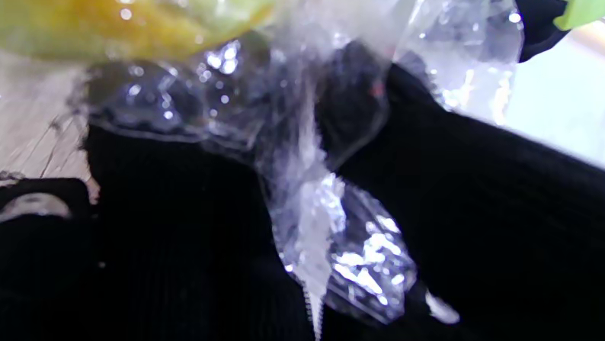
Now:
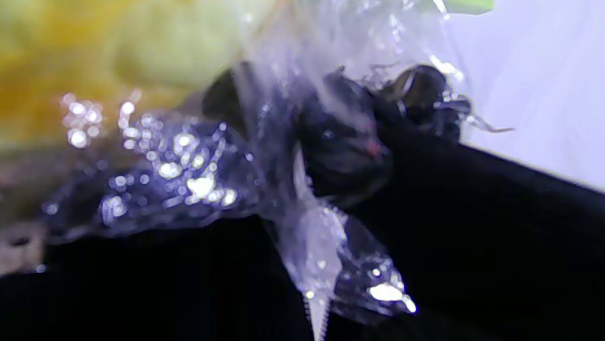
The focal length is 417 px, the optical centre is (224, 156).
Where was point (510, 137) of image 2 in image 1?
hidden
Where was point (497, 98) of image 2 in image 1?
hidden
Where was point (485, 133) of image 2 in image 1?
hidden
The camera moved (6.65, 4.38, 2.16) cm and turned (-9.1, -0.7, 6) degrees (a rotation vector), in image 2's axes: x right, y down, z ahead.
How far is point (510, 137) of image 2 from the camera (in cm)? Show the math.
Same point in image 1: hidden, so can't triangulate
Depth ≈ 58.8 cm
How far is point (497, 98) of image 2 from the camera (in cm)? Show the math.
Same point in image 1: hidden, so can't triangulate
Depth ≈ 60.5 cm
